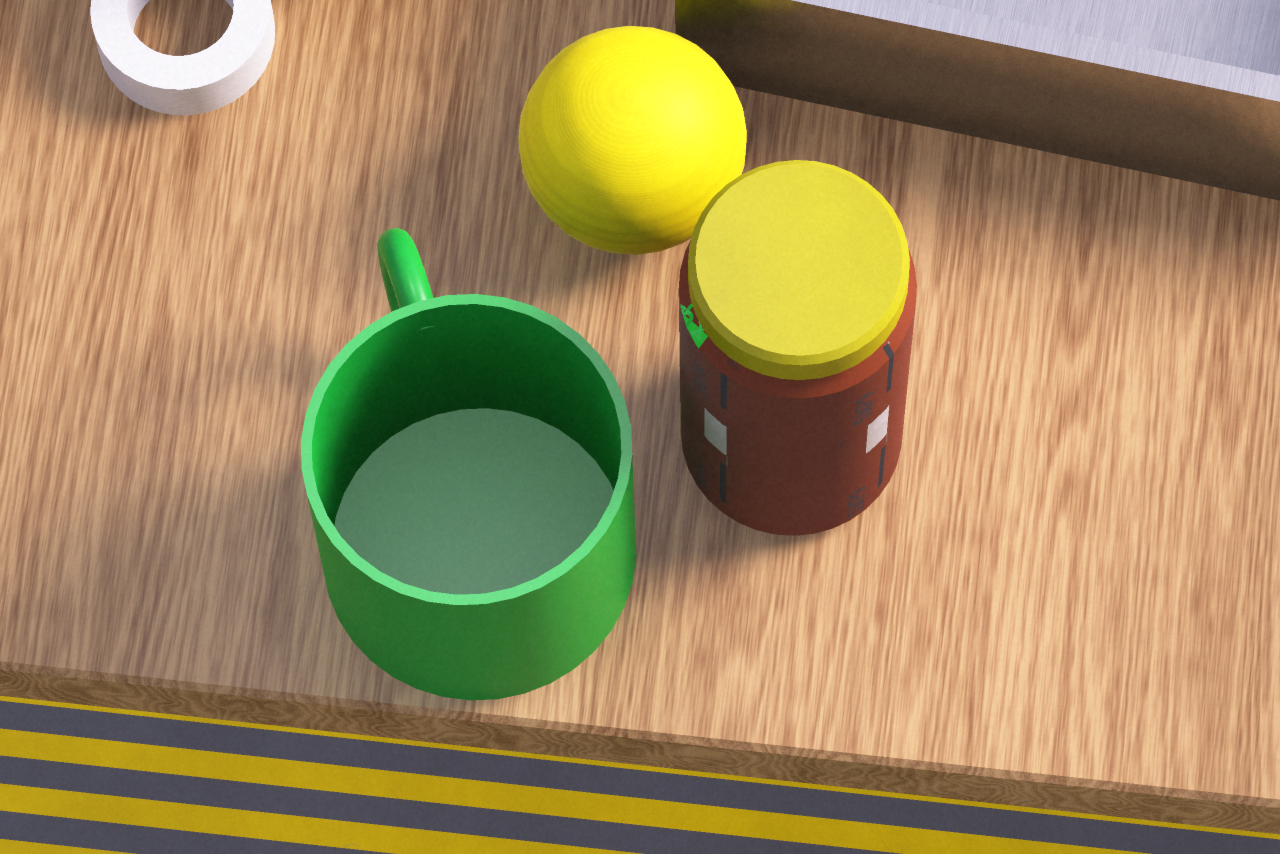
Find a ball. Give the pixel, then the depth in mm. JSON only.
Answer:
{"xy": [630, 138], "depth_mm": 1491}

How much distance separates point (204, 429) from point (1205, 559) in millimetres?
295

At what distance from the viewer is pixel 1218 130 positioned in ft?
4.970

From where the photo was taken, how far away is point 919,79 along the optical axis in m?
1.530

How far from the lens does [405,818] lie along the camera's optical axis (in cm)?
240.9

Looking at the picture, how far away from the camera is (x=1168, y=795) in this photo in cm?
148.9

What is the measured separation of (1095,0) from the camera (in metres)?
1.571

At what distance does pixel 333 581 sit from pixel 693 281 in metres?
0.149

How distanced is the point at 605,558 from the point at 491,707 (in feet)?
0.254

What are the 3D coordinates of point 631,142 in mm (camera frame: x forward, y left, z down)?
(1491, 2, -81)

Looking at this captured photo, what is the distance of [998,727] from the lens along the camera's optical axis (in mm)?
1495

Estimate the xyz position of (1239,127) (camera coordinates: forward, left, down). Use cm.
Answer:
(151.0, -17.4, -8.7)

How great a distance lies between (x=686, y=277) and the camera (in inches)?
55.71

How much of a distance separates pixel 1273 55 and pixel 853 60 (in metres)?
0.132

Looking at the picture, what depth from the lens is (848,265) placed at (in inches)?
54.97
